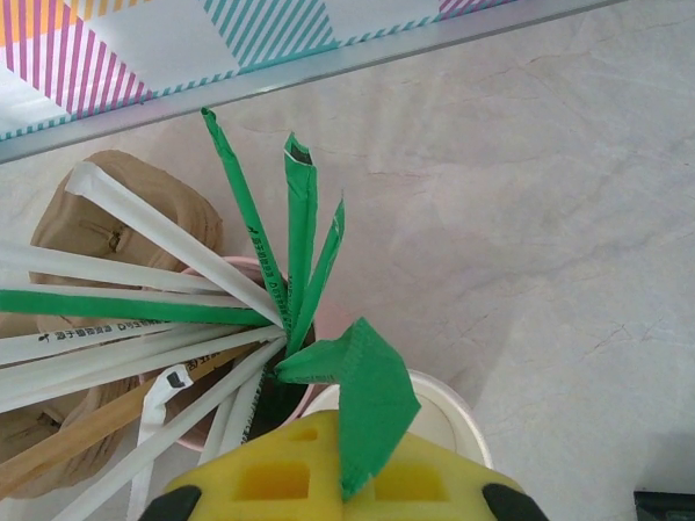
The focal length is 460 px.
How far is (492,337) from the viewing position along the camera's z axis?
30.6 cm

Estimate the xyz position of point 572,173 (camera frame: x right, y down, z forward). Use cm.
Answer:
(15.7, -6.1, 32.2)

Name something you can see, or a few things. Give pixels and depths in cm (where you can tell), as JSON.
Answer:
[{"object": "pink straw cup", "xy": [245, 265], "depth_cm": 23.4}, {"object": "green-wrapped straw", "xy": [368, 391]}]

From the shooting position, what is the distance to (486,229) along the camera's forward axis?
32.4 cm

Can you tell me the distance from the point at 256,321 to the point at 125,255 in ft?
0.45

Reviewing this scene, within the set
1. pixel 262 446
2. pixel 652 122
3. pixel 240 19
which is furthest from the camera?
pixel 240 19

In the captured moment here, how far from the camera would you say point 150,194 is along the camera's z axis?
0.28m

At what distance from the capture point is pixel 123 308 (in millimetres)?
187

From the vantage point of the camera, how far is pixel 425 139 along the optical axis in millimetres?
347

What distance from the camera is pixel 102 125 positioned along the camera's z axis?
42.7 cm

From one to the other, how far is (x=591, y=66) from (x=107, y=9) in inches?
14.05

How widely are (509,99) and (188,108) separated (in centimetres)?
27.3

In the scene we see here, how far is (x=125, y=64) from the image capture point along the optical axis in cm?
37.9

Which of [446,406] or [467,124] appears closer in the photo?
[446,406]

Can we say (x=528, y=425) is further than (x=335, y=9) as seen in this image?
No

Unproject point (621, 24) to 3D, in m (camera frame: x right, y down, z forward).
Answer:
(0.201, -0.173, 0.340)

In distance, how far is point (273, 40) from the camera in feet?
1.25
